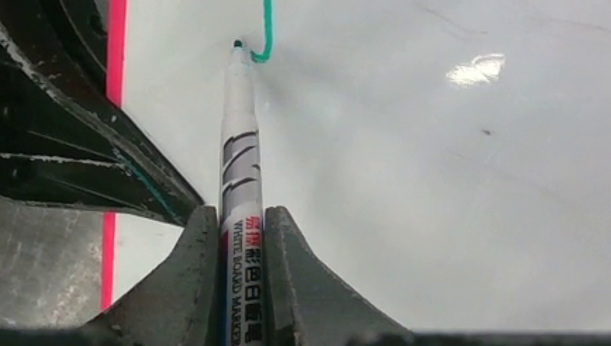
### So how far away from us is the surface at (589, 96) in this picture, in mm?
165 mm

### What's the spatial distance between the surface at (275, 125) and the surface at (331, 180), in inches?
1.1 in

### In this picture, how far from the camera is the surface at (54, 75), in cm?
19.4 cm

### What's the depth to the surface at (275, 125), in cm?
19.8 cm

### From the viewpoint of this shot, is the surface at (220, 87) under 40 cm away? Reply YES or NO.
YES

